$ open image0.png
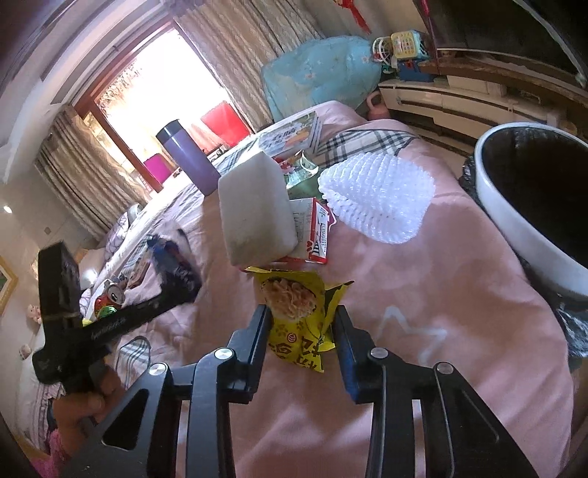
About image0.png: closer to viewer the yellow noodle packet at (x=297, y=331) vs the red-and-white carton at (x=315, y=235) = the yellow noodle packet
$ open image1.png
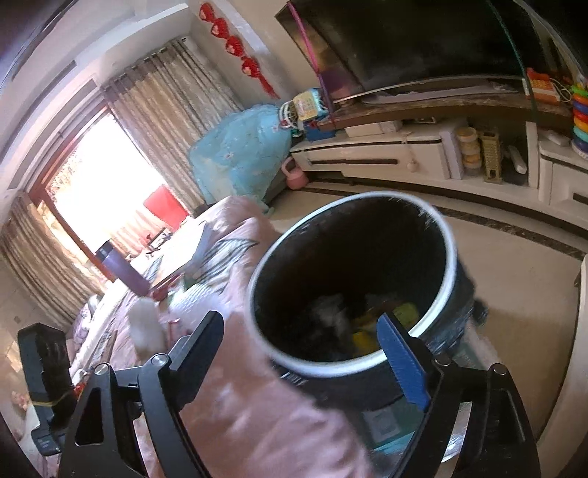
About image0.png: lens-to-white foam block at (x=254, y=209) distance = 156 mm
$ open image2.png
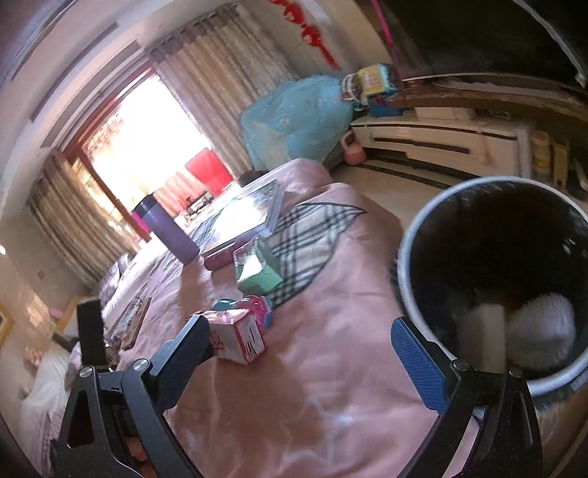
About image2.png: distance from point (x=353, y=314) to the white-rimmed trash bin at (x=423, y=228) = 97 mm
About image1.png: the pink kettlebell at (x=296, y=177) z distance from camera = 1549 mm
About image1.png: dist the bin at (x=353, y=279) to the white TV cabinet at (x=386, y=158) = 835 mm
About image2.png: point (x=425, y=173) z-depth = 996 mm
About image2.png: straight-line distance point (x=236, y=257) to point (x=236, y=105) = 2065 mm
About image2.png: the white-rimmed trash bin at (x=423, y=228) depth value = 180 mm
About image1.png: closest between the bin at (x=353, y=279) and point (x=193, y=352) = point (x=193, y=352)
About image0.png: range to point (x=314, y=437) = 95 mm
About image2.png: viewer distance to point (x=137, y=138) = 2145 mm
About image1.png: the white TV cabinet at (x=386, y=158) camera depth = 906 mm
